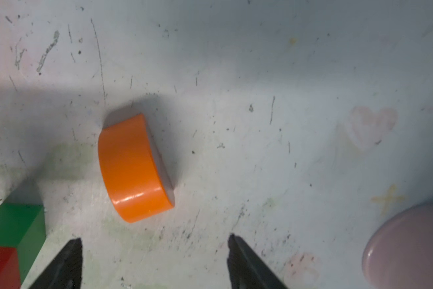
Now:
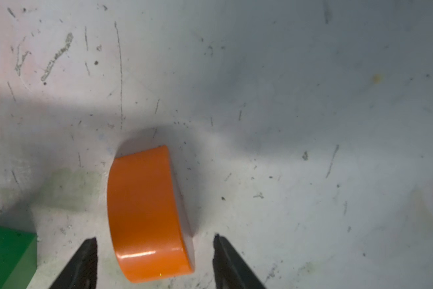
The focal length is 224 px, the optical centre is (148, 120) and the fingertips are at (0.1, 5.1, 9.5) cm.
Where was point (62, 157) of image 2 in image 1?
[59, 134]
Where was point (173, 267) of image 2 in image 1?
[158, 204]
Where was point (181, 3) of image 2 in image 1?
out of view
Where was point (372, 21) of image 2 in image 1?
out of view
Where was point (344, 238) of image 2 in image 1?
[293, 173]
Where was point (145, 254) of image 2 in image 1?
[135, 197]
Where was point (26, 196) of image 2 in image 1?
[31, 173]
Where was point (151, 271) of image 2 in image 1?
[141, 209]
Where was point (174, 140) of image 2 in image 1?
[148, 108]
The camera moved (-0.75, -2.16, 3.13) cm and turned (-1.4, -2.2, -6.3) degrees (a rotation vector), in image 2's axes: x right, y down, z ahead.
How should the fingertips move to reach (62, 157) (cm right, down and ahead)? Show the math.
Match in image 1: (59, 134)
Lens distortion: small
With the camera's turn undone = (59, 134) rotated by (1.4, 2.2, 6.3) degrees = (68, 119)
Disparity in y = 119 - 157 = -38 px
Pixels from centre = 119 - 120 = -1 px
Depth = (focal length * move down - pixels from centre * move ahead) / disparity = (224 * (-2.16) - (-1) * 3.13) / (-38) = (-483.84 - (-3.13)) / (-38) = -480.71 / (-38) = 12.7 cm
Right of the camera = (x - centre x) * depth / focal length = (62 - 148) * 12.7 / 224 = -4.9 cm
Down from the camera = (y - centre y) * depth / focal length = (157 - 120) * 12.7 / 224 = 2.1 cm
Offset = (right, down, depth) - fingertips = (-4.9, 2.1, 12.7) - (0.1, 5.1, 9.5) = (-5.0, -3.0, 3.2) cm
Would closing now pinch that exact spot? no
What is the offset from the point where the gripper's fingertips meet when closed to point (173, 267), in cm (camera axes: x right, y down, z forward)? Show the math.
Match in image 1: (158, 204)
Lens distortion: small
With the camera's turn undone = (158, 204) rotated by (1.4, 2.2, 6.3) degrees = (158, 199)
Disparity in y = 199 - 267 = -68 px
Pixels from centre = 199 - 120 = 79 px
Depth = (focal length * move down - pixels from centre * move ahead) / disparity = (224 * (-2.16) - 79 * 3.13) / (-68) = (-483.84 - 247.27) / (-68) = -731.11 / (-68) = 10.8 cm
Right of the camera ~ 1.2 cm
Down from the camera ~ 6.6 cm
Offset = (right, down, depth) - fingertips = (1.2, 6.6, 10.8) - (0.1, 5.1, 9.5) = (1.1, 1.5, 1.3) cm
Would closing now pinch that exact spot? no
